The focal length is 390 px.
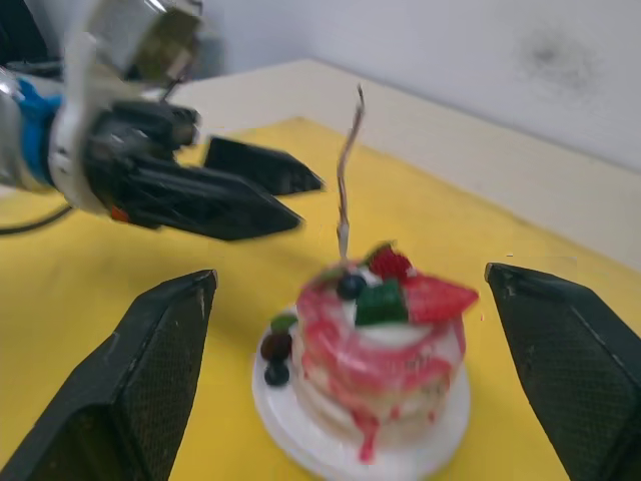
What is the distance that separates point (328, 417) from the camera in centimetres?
19.0

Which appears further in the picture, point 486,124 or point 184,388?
point 486,124

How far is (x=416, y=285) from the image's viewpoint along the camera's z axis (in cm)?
17.7

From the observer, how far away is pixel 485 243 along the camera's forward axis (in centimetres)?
34.8

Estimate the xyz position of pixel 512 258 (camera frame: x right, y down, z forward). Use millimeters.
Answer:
(165, 18, 334)

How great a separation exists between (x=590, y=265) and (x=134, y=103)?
1.206 ft

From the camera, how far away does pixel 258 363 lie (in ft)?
0.73

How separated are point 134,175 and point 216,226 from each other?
44 mm

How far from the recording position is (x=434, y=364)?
168mm

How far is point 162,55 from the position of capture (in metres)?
0.18

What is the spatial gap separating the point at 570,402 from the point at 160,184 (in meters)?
0.16

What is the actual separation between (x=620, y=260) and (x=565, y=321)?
37.5cm

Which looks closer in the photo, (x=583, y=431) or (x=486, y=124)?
(x=583, y=431)

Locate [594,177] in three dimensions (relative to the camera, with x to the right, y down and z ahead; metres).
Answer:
(0.353, -0.077, 0.496)

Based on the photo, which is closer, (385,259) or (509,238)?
(385,259)

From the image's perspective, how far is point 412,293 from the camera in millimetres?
172

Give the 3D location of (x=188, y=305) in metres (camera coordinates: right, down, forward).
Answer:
(-0.028, 0.014, 0.082)

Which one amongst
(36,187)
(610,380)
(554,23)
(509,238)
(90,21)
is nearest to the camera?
(610,380)

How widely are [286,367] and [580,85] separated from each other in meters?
0.56

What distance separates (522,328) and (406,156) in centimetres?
43.0

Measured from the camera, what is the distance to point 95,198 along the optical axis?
19.1 cm

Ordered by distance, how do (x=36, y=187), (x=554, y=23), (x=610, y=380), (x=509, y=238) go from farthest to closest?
(x=554, y=23), (x=509, y=238), (x=36, y=187), (x=610, y=380)

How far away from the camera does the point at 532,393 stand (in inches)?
3.22
